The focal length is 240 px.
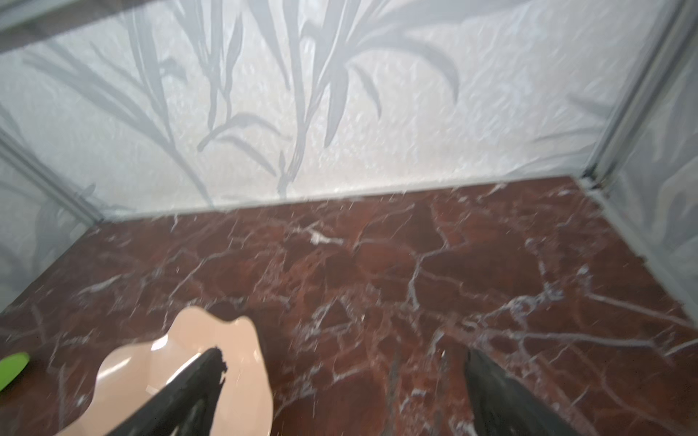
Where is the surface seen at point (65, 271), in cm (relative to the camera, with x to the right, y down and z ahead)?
(-62.8, 11.3, 56.0)

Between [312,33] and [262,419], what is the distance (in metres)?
0.458

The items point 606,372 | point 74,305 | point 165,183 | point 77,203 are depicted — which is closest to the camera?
point 606,372

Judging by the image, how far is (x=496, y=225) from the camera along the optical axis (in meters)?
0.381

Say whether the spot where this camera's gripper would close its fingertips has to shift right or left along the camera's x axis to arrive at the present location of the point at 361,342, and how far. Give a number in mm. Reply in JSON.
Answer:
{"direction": "right", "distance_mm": 28}

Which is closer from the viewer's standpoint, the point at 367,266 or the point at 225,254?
the point at 367,266

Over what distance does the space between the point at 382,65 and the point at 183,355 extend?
47.9 cm

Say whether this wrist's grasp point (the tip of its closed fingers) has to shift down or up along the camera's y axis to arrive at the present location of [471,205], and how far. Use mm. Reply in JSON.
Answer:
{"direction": "up", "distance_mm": 71}

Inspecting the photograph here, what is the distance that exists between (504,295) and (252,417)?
12.64 inches

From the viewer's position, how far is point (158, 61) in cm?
42.1

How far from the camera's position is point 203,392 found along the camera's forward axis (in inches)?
3.17

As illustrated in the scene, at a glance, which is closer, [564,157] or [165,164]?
[564,157]

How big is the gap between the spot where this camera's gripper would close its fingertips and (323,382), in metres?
0.235

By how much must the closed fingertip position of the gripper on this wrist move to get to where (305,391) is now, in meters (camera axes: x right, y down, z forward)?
(-0.039, 0.139, 0.194)

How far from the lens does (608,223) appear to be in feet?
1.119

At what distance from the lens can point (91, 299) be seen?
478 mm

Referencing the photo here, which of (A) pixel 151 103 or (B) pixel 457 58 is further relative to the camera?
(A) pixel 151 103

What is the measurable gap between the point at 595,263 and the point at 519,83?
262 mm

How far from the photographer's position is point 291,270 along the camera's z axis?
1.358 ft

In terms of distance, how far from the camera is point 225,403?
288 millimetres

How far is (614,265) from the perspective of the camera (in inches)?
11.96

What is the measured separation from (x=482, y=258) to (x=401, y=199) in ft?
0.558

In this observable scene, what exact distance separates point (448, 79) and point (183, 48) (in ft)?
1.413

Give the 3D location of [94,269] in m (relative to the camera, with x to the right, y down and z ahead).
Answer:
(-0.542, 0.104, 0.541)

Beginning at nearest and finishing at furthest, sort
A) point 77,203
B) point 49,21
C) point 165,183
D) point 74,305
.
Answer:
point 49,21
point 74,305
point 165,183
point 77,203

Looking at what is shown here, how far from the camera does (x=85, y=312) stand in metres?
0.457

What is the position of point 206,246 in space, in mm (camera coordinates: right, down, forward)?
(-274, 54, 504)
